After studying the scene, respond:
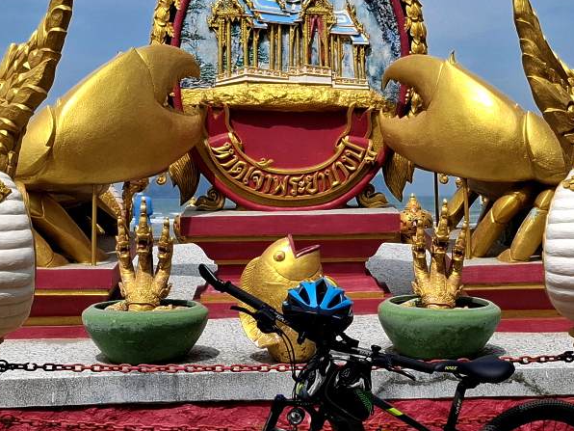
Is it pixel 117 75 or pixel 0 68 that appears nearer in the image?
pixel 0 68

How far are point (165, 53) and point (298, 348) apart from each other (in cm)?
324

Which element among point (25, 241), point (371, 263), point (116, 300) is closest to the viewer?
point (25, 241)

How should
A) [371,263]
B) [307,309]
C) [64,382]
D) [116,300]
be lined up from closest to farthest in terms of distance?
[307,309]
[64,382]
[116,300]
[371,263]

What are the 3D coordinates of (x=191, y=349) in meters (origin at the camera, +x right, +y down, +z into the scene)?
(-0.63, 0.88, 7.46)

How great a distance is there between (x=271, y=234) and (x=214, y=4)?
2265 mm

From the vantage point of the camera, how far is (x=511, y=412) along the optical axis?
14.7ft

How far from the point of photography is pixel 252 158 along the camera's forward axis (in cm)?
1019

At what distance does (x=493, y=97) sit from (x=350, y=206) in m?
2.06

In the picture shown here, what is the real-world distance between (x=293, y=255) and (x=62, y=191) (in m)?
2.14

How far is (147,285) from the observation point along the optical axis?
7285mm

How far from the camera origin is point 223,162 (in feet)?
33.2

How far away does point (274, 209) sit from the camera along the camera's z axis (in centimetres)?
1010

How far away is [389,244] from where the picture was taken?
13.6 metres

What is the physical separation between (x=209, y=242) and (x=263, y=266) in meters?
1.76

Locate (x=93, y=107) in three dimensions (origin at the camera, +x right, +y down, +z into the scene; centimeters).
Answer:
(-145, -81, 864)

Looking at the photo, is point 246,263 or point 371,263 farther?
point 371,263

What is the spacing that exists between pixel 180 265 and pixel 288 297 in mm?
7745

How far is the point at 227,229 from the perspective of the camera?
31.6ft

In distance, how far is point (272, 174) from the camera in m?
10.1

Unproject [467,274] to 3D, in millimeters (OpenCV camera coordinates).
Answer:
(1380, 449, 8557)

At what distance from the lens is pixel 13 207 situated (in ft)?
16.8

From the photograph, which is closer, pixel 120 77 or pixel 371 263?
pixel 120 77
